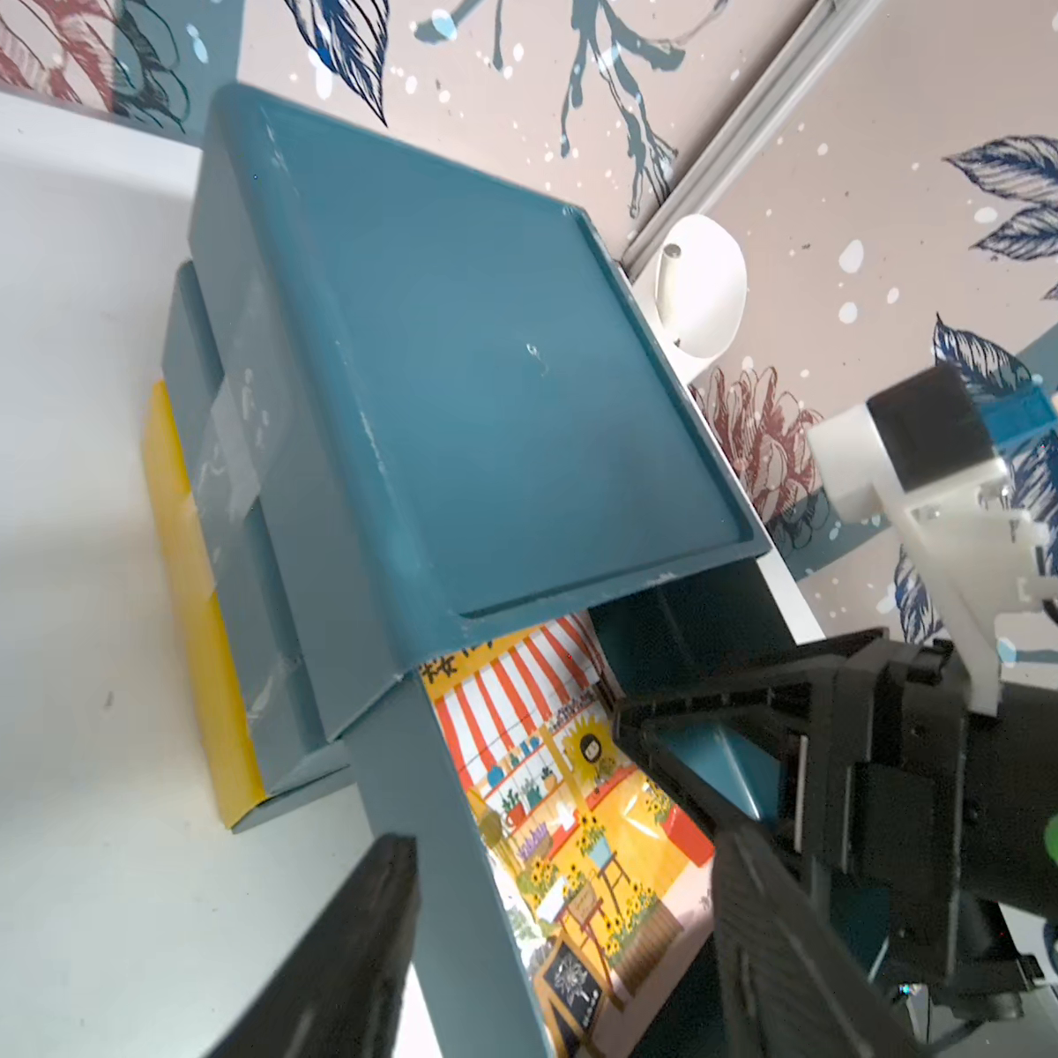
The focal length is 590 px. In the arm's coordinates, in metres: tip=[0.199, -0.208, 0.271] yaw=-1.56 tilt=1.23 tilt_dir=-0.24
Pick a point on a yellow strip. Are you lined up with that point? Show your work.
Yellow strip: pixel (194, 622)
Going straight down, the gripper lands at: (225, 966)
Offset right in the picture ~ -0.064 m
Offset up in the picture ~ 0.123 m
Picture right, in the arm's axes = (cos(yaw), sin(yaw)) = (cos(-1.56), sin(-1.56)) = (0.011, -1.000)
Picture up, in the arm's axes = (-sin(yaw), cos(yaw)) = (1.000, 0.011)
Move = offset right * picture right + offset up * picture up = -0.064 * (0.011, -1.000) + 0.123 * (1.000, 0.011) = (0.122, 0.065) m
New position = tip + move = (0.199, -0.208) + (0.122, 0.065) = (0.321, -0.143) m
Distance to move = sqrt(0.122**2 + 0.065**2) = 0.138 m
Lined up (within 0.02 m)? 0.138 >= 0.02, so no
